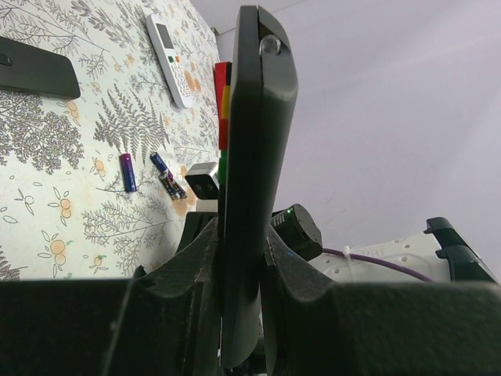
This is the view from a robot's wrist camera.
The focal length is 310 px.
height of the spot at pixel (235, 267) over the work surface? 17.9 centimeters
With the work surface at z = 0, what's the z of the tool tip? 16.5 centimeters
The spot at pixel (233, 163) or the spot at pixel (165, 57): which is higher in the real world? the spot at pixel (233, 163)
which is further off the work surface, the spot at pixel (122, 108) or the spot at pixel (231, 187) the spot at pixel (231, 187)
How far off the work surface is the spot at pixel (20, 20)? 0.0 centimeters
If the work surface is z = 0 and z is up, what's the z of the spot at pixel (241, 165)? 19.3 centimeters
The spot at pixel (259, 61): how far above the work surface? 20.2 centimeters
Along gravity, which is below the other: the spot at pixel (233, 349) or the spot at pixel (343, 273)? the spot at pixel (233, 349)
